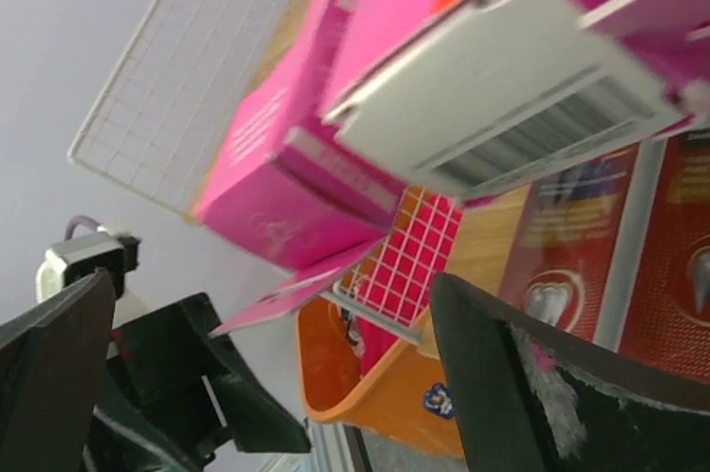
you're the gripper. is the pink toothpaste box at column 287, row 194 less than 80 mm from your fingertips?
Yes
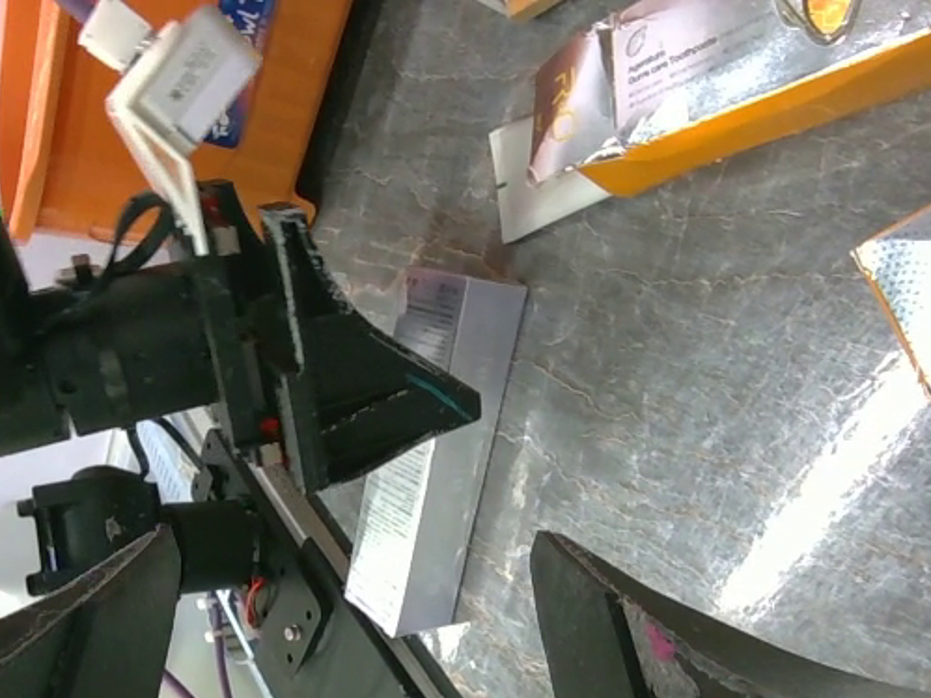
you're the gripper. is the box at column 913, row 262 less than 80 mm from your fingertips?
No
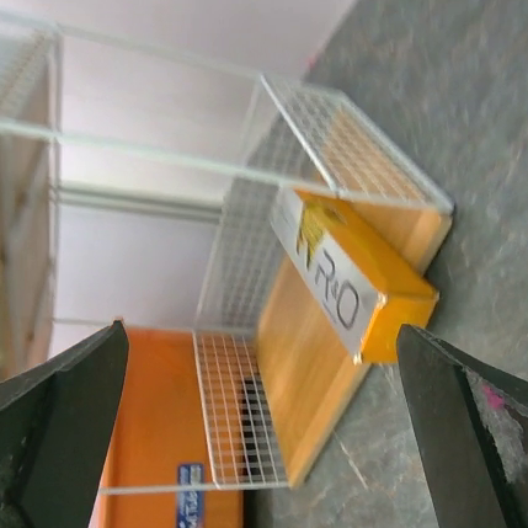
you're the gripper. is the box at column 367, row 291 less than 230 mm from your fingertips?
Yes
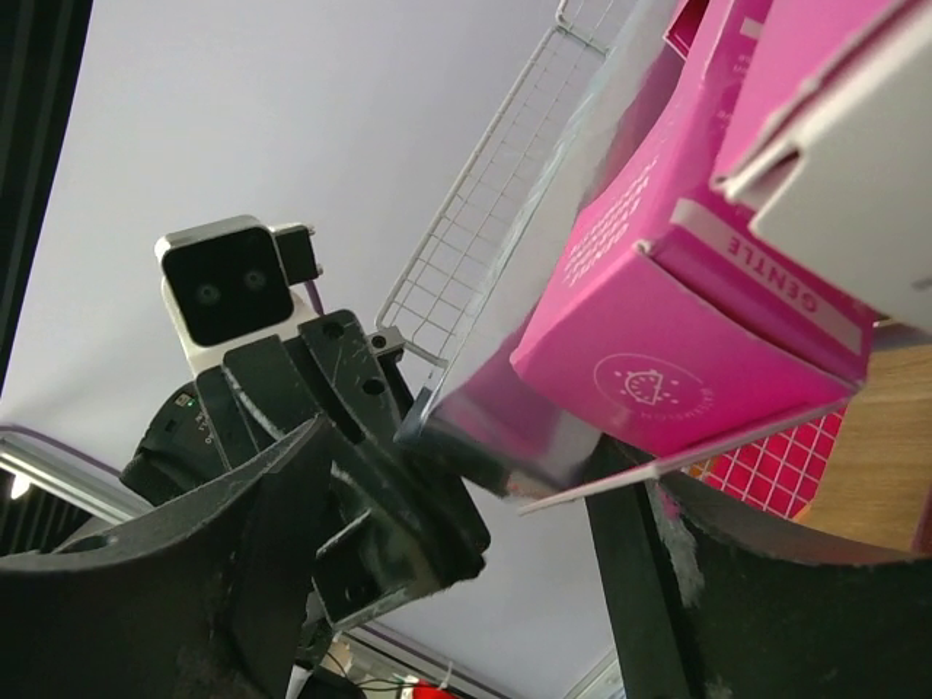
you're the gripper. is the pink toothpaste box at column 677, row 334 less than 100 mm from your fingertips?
Yes
